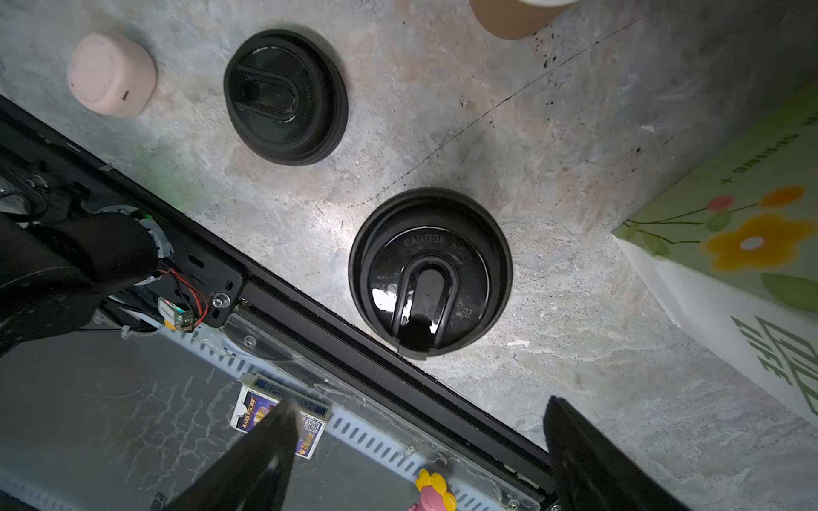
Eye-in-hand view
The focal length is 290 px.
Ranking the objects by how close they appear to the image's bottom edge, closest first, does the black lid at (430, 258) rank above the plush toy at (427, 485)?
No
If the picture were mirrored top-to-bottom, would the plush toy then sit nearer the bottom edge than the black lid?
No
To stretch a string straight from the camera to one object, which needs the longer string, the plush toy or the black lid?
The plush toy
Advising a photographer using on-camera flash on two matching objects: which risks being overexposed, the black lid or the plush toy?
The black lid
